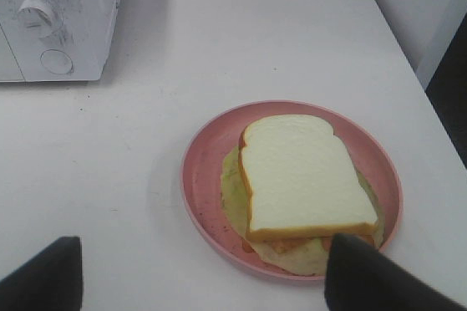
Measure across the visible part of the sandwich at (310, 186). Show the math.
Real span ≈ 12.4 cm
Edges: (232, 226), (353, 165)
Span in pixels = √((353 - 232)² + (226 - 165)²) = 136 px
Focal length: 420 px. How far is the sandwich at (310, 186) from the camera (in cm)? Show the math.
Depth = focal length × real span / span in pixels = 420 × 12.4 / 136 = 38.3 cm
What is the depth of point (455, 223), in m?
0.399
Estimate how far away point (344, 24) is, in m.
0.618
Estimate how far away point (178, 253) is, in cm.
38.3
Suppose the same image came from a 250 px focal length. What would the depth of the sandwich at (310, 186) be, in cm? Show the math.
Depth = focal length × real span / span in pixels = 250 × 12.4 / 136 = 22.8 cm
